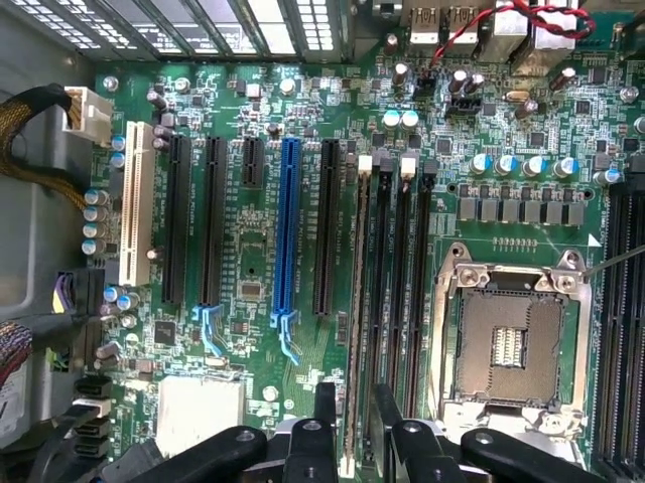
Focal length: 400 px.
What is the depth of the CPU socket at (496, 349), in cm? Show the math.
Actual size ≈ 7.8 cm
Opposite edges: (431, 345), (587, 356)
Size in the image = √((587 − 431)² + (356 − 345)²) = 156 px
Distance = focal length × actual size ÷ size in the image = 400 × 7.8 ÷ 156 = 20.0 cm
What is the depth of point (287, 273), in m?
0.20
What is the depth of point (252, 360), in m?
0.21
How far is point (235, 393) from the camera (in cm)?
20.7
